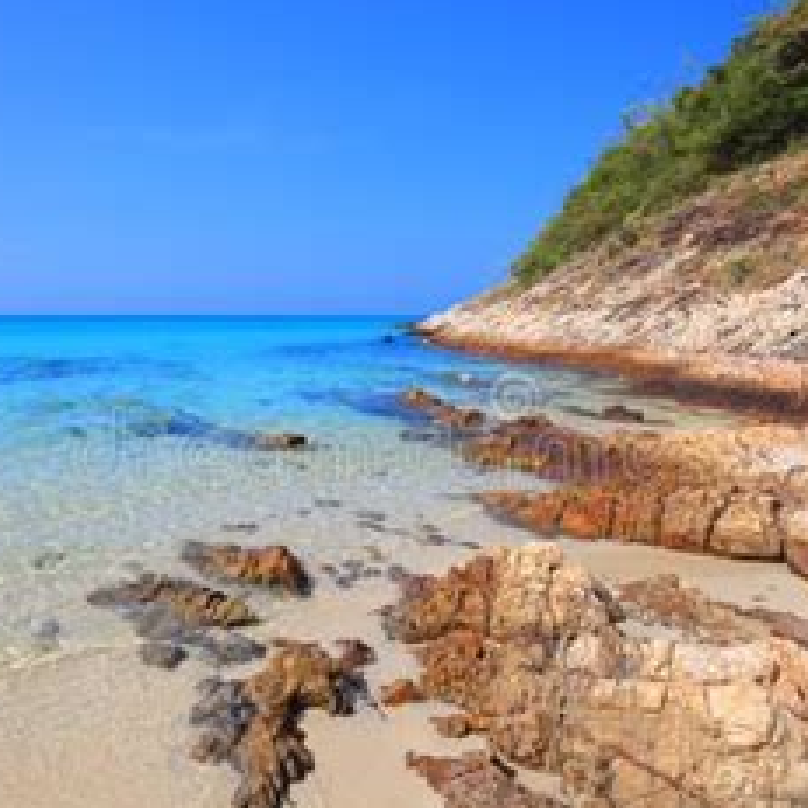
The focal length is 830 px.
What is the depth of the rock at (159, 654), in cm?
573.4
